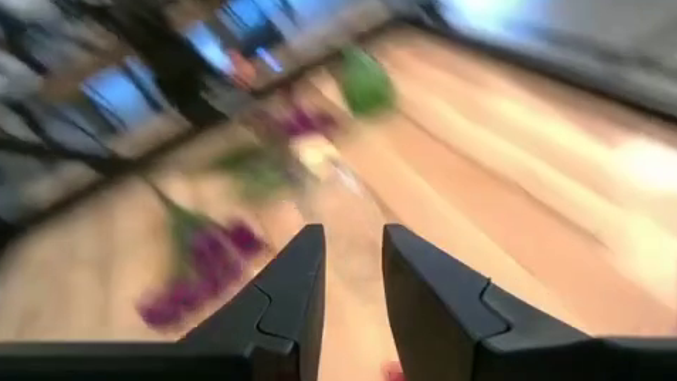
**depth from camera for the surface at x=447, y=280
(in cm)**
7.7

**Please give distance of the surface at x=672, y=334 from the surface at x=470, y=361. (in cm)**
25.1

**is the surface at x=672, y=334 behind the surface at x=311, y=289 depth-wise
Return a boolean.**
True

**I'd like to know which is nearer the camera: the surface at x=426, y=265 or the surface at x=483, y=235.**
surface at x=426, y=265

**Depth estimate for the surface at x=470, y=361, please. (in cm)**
6.2

